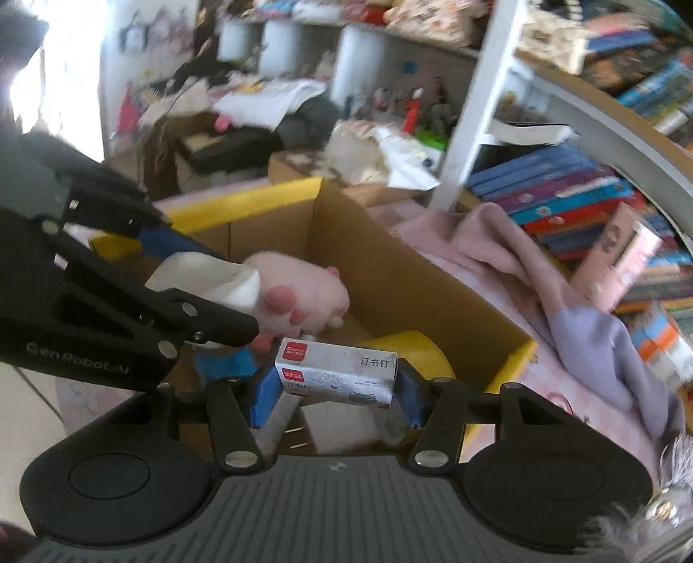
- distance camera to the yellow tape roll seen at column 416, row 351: 0.213 meters
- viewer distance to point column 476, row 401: 0.084 meters
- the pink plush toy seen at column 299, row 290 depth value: 0.244 meters
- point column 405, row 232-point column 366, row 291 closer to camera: point column 366, row 291
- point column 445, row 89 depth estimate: 0.625 meters
